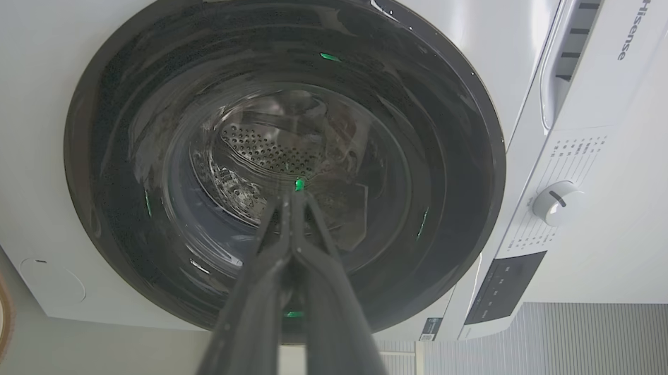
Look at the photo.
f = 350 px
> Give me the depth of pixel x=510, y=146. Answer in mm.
Approximately 430 mm.
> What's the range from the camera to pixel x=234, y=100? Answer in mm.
About 358 mm from the camera.
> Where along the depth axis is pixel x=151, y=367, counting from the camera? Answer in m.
0.941 m from the camera.
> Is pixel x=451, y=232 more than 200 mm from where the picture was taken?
Yes.
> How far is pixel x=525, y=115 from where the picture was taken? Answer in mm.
Somewhere near 410 mm.
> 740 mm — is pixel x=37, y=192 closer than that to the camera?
Yes.
